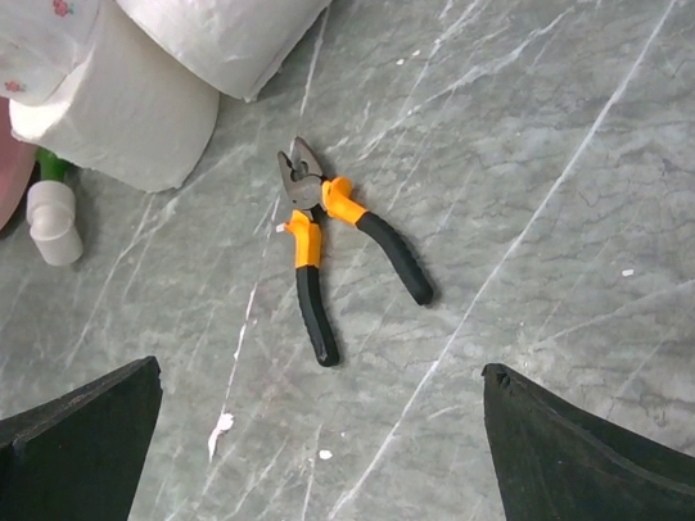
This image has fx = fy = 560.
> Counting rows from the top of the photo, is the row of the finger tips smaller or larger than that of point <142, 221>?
Larger
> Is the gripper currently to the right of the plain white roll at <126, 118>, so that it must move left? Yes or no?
Yes
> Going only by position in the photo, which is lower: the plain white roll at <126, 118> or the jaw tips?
The jaw tips
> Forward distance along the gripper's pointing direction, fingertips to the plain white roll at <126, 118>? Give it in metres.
0.245
